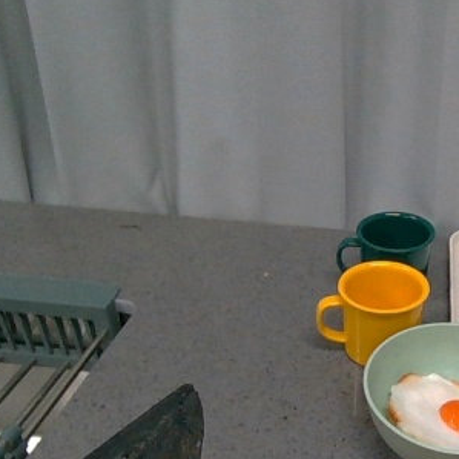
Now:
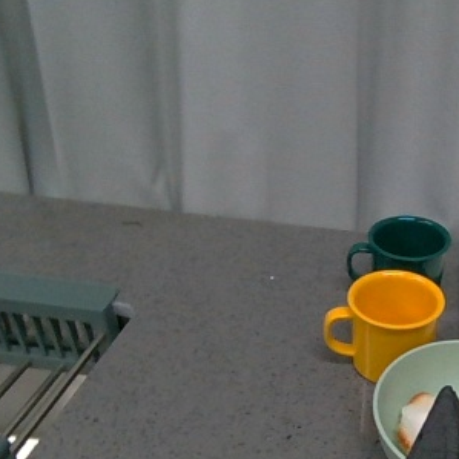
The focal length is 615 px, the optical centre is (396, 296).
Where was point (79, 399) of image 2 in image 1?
[86, 389]
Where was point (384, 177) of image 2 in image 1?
[371, 176]
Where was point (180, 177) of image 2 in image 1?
[175, 181]
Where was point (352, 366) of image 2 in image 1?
[344, 352]
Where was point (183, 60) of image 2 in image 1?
[177, 69]
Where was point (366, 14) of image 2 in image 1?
[349, 22]
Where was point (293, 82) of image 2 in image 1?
[282, 87]
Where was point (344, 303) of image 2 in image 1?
[335, 292]
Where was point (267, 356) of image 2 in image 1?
[263, 346]
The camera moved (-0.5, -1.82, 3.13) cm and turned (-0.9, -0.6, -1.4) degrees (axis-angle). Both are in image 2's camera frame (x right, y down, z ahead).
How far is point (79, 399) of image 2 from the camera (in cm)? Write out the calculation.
Same point in image 1: (86, 389)
Lens distortion: small
Without the rotation = (86, 389) rotated by (0.9, 0.6, 1.4) degrees = (93, 371)
Parallax in y = 371 − 399 = -28 px
Pixels from centre = 371 − 296 = 75 px
Depth = (focal length × move down − pixels from centre × move ahead) ÷ parallax = (615 × (-1.82) − 75 × 3.13) ÷ (-28) = (-1119.3 − 234.75) ÷ (-28) = -1354.05 ÷ (-28) = 48.4 cm
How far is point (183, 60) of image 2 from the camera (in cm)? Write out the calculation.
Same point in image 1: (177, 69)
Lens distortion: small
Without the rotation = (177, 69) rotated by (0.9, 0.6, 1.4) degrees = (189, 54)
Parallax in x = 189 − 183 = 6 px, too small to triangulate
Estimated depth ≈ 62.8 cm
